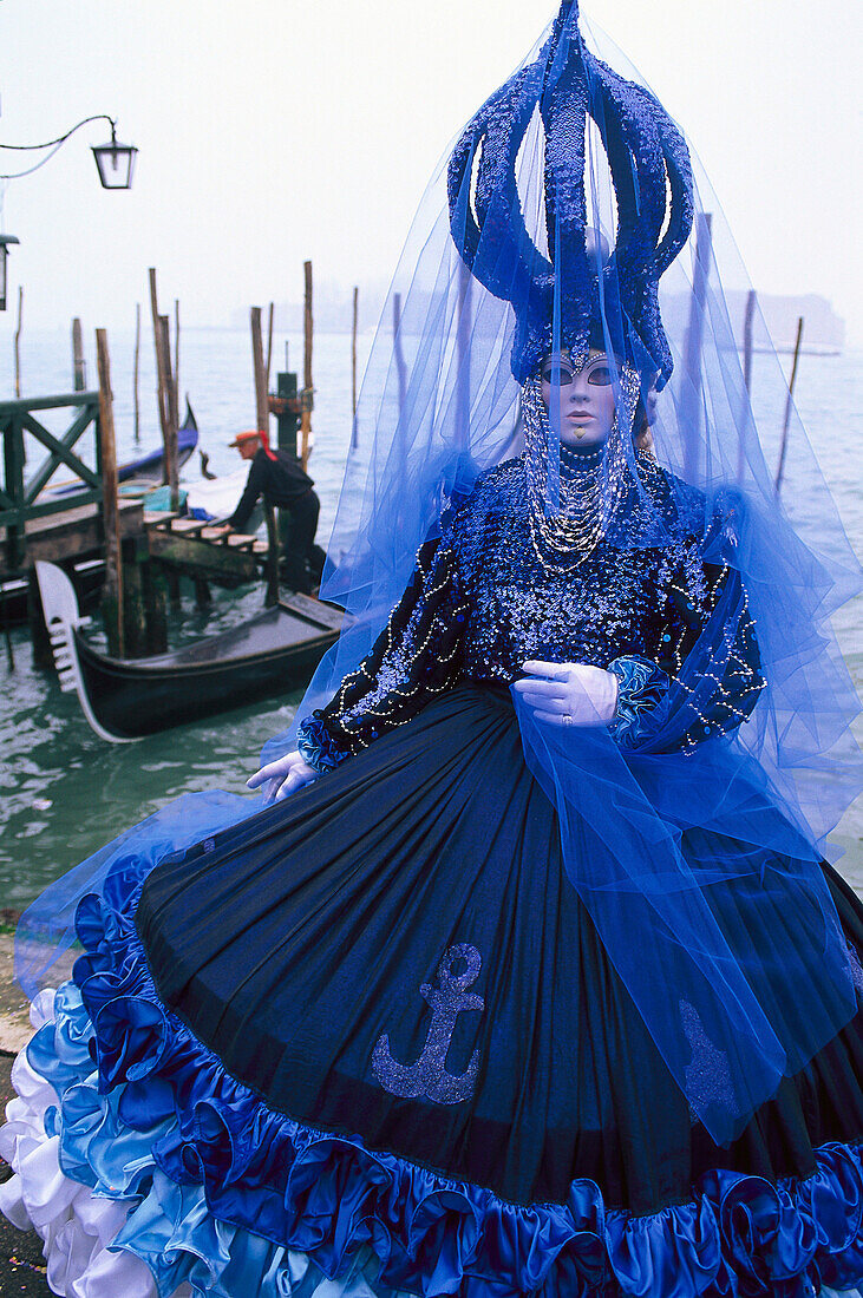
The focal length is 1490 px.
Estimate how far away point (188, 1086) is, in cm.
270.5
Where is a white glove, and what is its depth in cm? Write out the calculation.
Pixel: (569, 693)
Endpoints: (514, 683), (616, 702)
Size in pixels = sqrt((616 - 514)**2 + (702 - 683)**2) = 104 px
Actual size ~ 20.5 cm
Distance from the camera = focal length * actual size / size in pixels = 1490 * 20.5 / 104 = 293.7 cm
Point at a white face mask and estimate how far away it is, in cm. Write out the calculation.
Pixel: (579, 399)
Endpoints: (564, 352), (589, 445)
Size in pixels = sqrt((589 - 564)**2 + (445 - 352)**2) = 96 px
Actual size ~ 20.2 cm
Distance from the camera = focal length * actual size / size in pixels = 1490 * 20.2 / 96 = 313.5 cm
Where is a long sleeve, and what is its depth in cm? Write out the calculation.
Pixel: (394, 666)
Endpoints: (322, 769), (457, 572)
Size in pixels = sqrt((457 - 322)**2 + (769 - 572)**2) = 239 px
Actual size ~ 53.2 cm
Distance from the camera = focal length * actual size / size in pixels = 1490 * 53.2 / 239 = 331.7 cm
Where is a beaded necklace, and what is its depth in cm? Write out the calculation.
Pixel: (574, 480)
Endpoints: (559, 571), (623, 366)
Size in pixels = sqrt((623 - 559)**2 + (571 - 366)**2) = 215 px
Actual size ~ 45.2 cm
Distance from the camera = focal length * actual size / size in pixels = 1490 * 45.2 / 215 = 313.2 cm
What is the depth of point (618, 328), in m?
3.04
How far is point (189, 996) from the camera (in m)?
2.80
